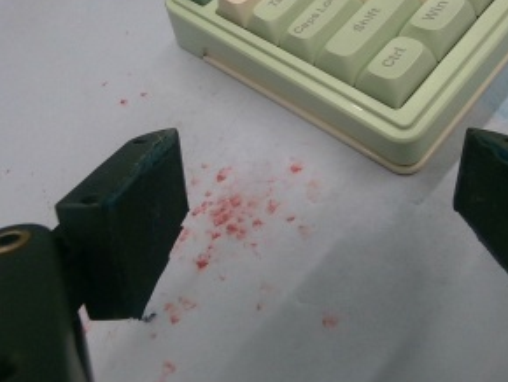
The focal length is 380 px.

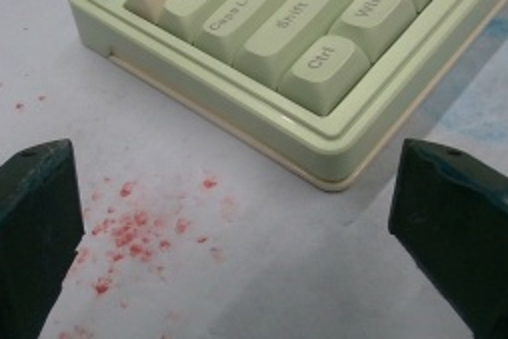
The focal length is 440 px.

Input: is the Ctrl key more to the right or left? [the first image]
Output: right
